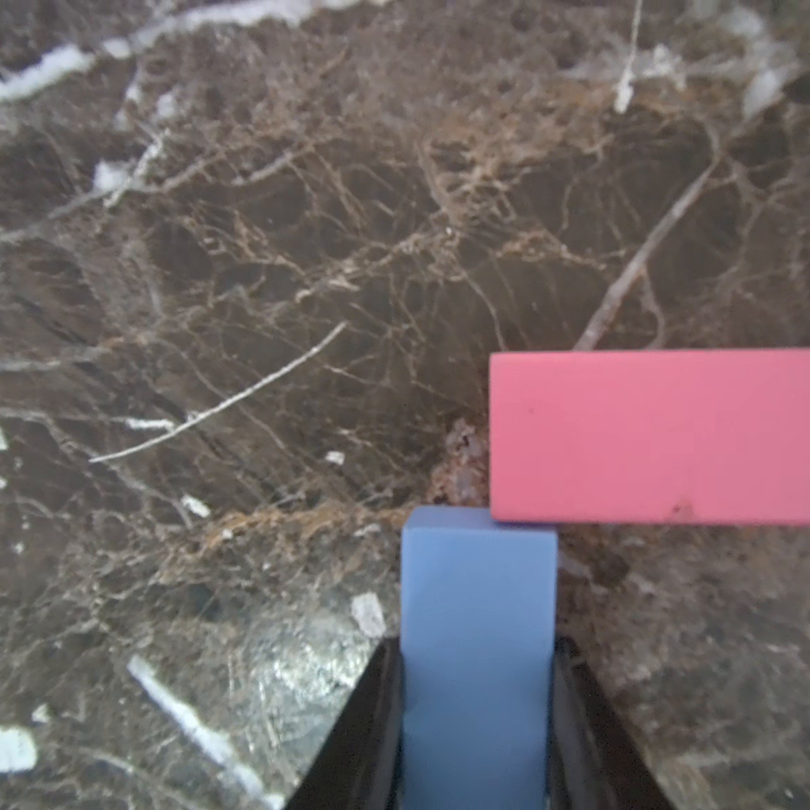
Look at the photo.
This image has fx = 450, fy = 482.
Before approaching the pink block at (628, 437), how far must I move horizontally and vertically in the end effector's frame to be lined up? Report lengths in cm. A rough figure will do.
right by 3, then up by 5
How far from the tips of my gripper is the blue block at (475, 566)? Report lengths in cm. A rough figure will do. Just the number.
3
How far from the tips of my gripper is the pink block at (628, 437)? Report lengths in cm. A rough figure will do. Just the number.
5
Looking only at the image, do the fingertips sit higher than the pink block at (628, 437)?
no
